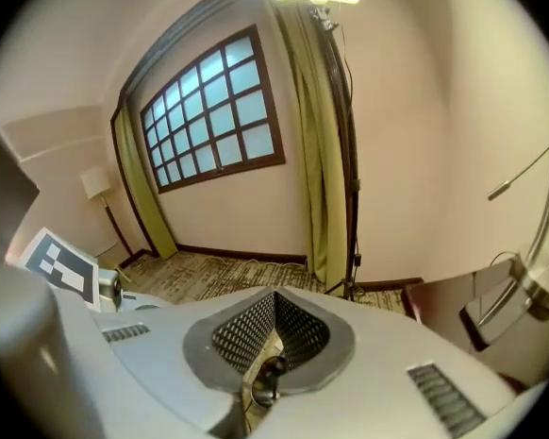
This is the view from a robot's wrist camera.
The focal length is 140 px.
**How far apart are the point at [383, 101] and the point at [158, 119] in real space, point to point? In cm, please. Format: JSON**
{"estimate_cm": 206.9}

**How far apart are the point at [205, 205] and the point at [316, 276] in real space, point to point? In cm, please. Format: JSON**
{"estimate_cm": 125.3}

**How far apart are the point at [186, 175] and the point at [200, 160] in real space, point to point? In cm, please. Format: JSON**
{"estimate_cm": 28.7}

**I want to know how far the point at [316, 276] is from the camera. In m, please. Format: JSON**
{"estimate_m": 1.072}

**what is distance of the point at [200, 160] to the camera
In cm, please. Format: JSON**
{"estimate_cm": 120.4}

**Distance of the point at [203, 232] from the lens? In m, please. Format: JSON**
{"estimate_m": 1.591}

